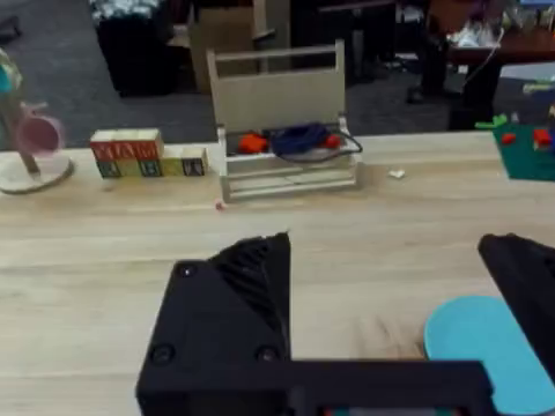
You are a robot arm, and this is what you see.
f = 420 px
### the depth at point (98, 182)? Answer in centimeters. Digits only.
61.1

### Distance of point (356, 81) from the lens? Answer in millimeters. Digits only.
3207

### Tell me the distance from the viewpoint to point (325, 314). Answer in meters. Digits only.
0.398

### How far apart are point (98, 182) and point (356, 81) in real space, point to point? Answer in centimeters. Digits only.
288.8

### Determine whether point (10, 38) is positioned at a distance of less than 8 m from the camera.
yes

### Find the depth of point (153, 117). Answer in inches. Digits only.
116.1

